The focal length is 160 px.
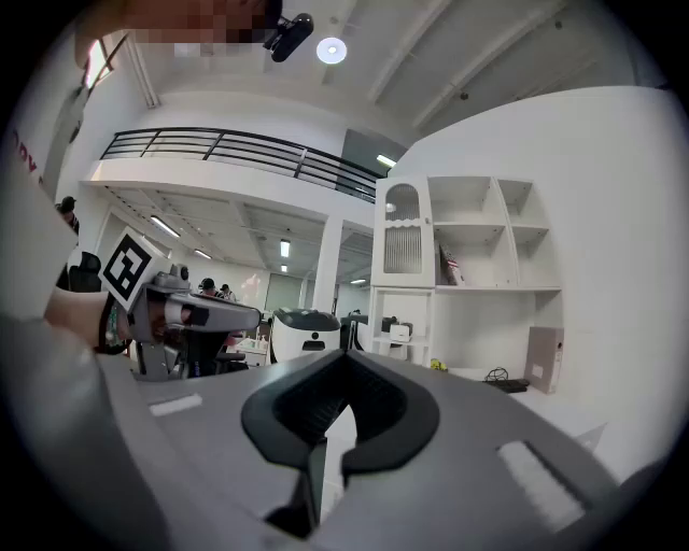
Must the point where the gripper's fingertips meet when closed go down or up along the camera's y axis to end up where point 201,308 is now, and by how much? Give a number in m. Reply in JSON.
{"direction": "up", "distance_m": 0.022}

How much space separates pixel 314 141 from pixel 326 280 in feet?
8.870

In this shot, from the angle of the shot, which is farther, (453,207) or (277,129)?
(277,129)

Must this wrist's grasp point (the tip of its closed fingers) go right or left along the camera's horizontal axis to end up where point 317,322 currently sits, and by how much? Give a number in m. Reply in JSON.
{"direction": "left", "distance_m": 0.208}

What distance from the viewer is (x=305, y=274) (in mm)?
5040

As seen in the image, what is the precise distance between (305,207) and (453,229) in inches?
72.30

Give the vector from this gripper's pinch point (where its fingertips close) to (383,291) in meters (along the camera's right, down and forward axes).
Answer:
(0.190, 0.039, 0.672)

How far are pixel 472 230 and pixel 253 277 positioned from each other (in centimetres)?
608.6

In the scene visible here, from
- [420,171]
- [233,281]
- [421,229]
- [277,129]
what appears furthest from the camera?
[233,281]

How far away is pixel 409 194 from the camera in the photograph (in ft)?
2.672

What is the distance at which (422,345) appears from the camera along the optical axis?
64.0cm

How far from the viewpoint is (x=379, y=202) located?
868mm

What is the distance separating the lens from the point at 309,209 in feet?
6.802

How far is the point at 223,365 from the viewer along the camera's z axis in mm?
827

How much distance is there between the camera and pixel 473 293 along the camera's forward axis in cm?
68.4

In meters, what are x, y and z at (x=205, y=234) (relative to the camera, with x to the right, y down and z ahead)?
(-3.878, -1.052, 3.581)

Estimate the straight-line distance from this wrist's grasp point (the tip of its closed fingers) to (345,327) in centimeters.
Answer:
165.2

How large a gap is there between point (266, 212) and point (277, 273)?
2824 mm

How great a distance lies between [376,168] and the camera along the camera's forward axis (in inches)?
133.12

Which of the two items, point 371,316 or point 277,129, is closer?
point 371,316

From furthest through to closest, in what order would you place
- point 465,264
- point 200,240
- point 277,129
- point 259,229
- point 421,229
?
point 200,240, point 259,229, point 277,129, point 465,264, point 421,229

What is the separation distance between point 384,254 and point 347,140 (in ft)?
12.440

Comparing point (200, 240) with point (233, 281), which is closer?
point (200, 240)

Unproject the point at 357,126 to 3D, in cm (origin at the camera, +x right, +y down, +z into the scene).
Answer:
(26.5, -331.5, 295.3)

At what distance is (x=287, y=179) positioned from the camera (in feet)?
6.529

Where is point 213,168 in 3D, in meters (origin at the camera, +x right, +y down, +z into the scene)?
(-1.853, -1.455, 1.663)

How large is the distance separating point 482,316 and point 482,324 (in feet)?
0.178
